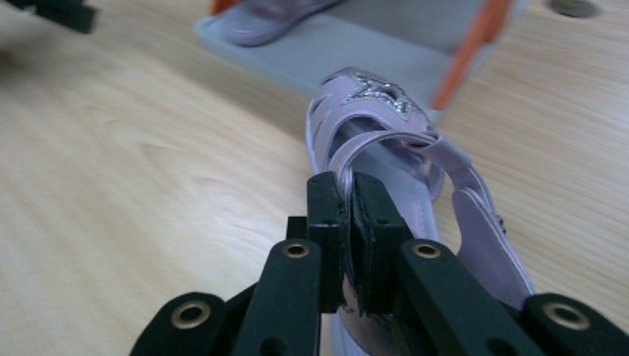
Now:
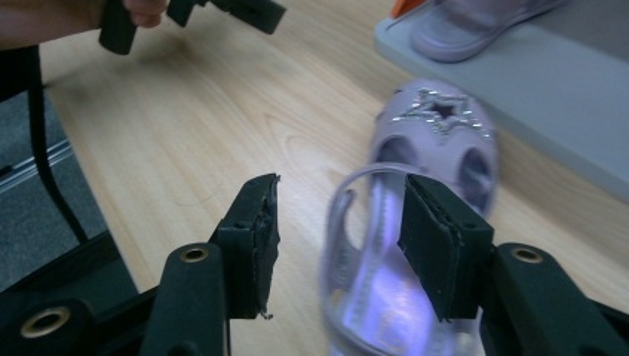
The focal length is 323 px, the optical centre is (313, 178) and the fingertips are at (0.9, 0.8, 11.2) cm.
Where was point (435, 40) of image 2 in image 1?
[239, 29]
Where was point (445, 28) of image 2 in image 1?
[245, 18]
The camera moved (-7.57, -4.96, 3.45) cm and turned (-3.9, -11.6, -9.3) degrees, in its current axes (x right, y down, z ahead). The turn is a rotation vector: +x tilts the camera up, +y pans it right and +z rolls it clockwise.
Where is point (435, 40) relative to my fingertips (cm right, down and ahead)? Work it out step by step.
In image 1: (239, 29)
Lens distortion: small
With the camera's turn undone = (239, 29) rotated by (3.9, 11.6, 9.3) degrees = (331, -1)
Disparity in x = 331 - 435 = -104 px
Pixels from centre = 331 - 313 = 18 px
Depth = (focal length * move right - pixels from centre * move ahead) / disparity = (323 * (-7.57) - 18 * 3.45) / (-104) = (-2445.11 - 62.1) / (-104) = -2507.21 / (-104) = 24.1 cm
Right of the camera = (x - centre x) * depth / focal length = (435 - 313) * 24.1 / 323 = 9.1 cm
Down from the camera = (y - centre y) * depth / focal length = (40 - 178) * 24.1 / 323 = -10.3 cm
From the fingertips = (right, down, depth) - fingertips = (9.1, -10.3, 24.1) - (0.9, 0.8, 11.2) = (8.2, -11.1, 12.9) cm
Would the fingertips close on that exact spot? no
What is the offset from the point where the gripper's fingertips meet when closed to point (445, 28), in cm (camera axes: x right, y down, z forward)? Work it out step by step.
In image 1: (245, 18)
Lens distortion: small
With the camera's turn undone = (245, 18) rotated by (3.9, 11.6, 9.3) degrees = (339, -12)
Disparity in x = 339 - 445 = -106 px
Pixels from centre = 339 - 313 = 26 px
Depth = (focal length * move right - pixels from centre * move ahead) / disparity = (323 * (-7.57) - 26 * 3.45) / (-106) = (-2445.11 - 89.7) / (-106) = -2534.81 / (-106) = 23.9 cm
Right of the camera ≈ 9.9 cm
Down from the camera ≈ -11.3 cm
From the fingertips = (right, down, depth) - fingertips = (9.9, -11.3, 23.9) - (0.9, 0.8, 11.2) = (9.0, -12.1, 12.7) cm
Would the fingertips close on that exact spot? no
